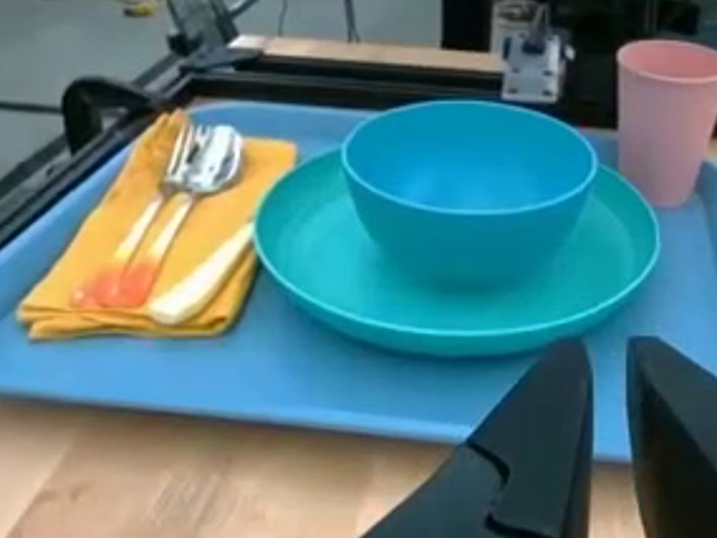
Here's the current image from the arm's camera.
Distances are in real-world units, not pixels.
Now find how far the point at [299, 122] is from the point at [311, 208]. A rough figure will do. 6 inches
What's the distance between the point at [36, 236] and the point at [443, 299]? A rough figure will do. 10 inches
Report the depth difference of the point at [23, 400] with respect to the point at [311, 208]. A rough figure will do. -4 inches
